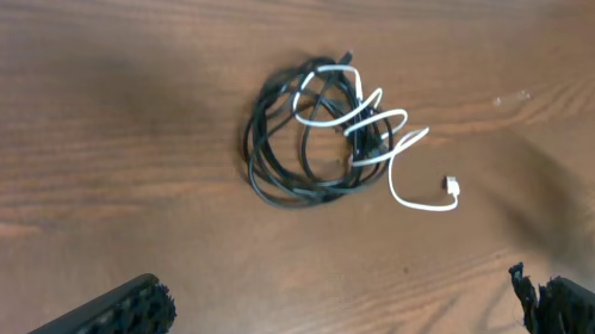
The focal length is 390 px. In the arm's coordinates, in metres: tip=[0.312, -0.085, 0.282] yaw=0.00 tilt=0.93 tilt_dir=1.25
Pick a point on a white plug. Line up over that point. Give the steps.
White plug: pixel (451, 181)
Where the gripper would land: (224, 319)
Error right in the image ≈ 0.246 m
Error up in the image ≈ 0.163 m
Image right, in the arm's axes = (cos(yaw), sin(yaw)) = (cos(0.00), sin(0.00)) = (1.000, 0.000)
Image up, in the arm's axes = (-sin(yaw), cos(yaw)) = (0.000, 1.000)
Move = error right × image right + error up × image up = 0.246 × (1.000, 0.000) + 0.163 × (0.000, 1.000) = (0.246, 0.163) m
New position = tip + move = (0.312, -0.085) + (0.246, 0.163) = (0.558, 0.078) m
Distance to move = √(0.246² + 0.163²) = 0.295 m
Lined up to begin with (within 0.02 m)? 0.295 ≥ 0.02, so no
